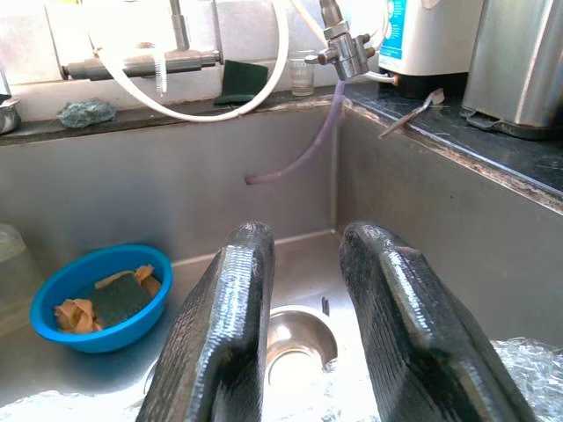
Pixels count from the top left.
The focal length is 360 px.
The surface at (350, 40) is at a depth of 13.3 in.
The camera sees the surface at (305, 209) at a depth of 22.3 in.
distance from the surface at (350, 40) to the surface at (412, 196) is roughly 6.6 in
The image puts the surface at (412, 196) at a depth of 14.5 in.
